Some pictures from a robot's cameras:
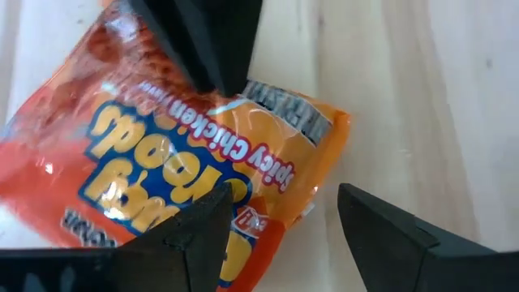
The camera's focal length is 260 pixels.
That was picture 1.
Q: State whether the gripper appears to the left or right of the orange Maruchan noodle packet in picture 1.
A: right
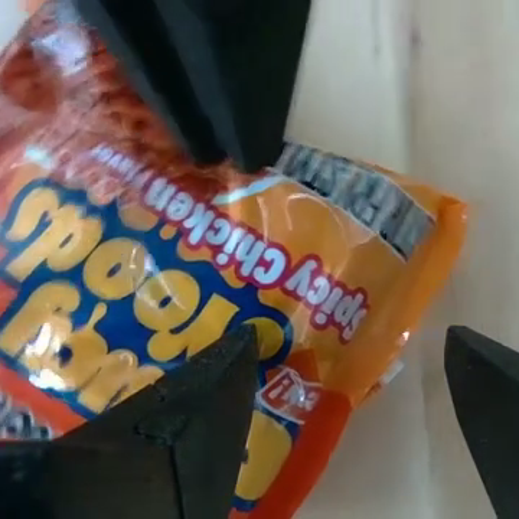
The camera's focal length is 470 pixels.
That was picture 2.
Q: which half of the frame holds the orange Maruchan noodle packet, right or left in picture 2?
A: left
